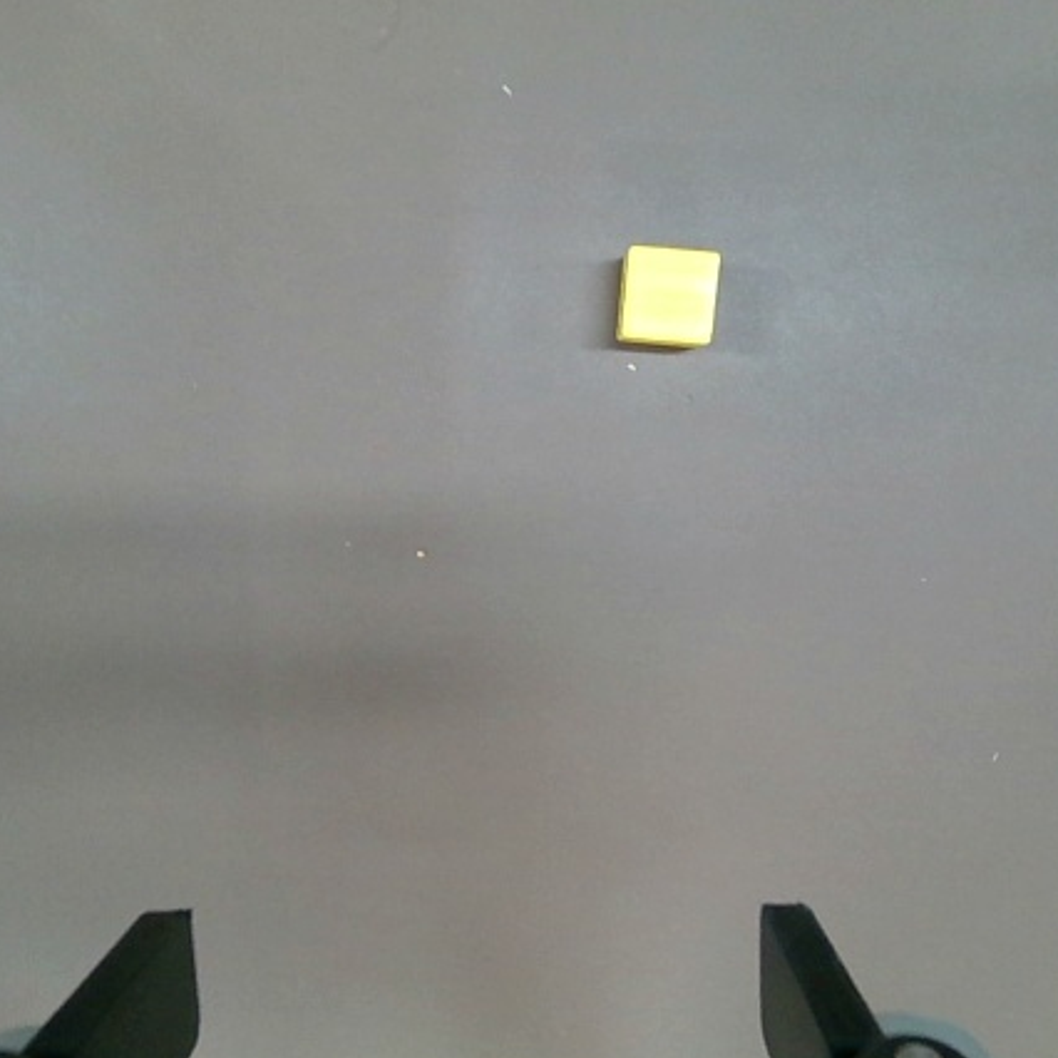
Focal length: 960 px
Q: Does a 0.02 m opening suffice to grasp the small bright yellow cube at pixel (x=671, y=284) across its width? Format: JSON
A: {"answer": false}
